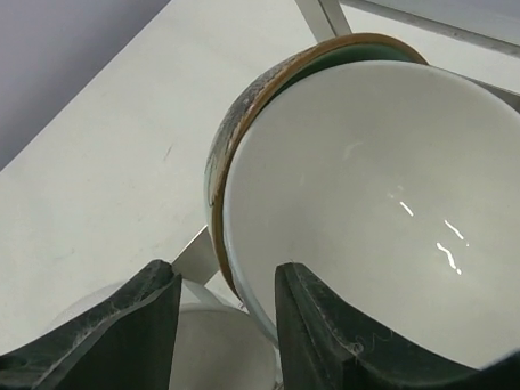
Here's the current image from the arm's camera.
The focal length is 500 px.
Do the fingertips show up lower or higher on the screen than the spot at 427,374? In the image, the fingertips appear higher than the spot at 427,374.
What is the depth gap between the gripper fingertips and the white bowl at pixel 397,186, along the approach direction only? 3.9 cm along the approach axis.
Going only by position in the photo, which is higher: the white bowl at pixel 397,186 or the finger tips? The white bowl at pixel 397,186 is higher in the photo.
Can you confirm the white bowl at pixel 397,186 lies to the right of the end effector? Yes
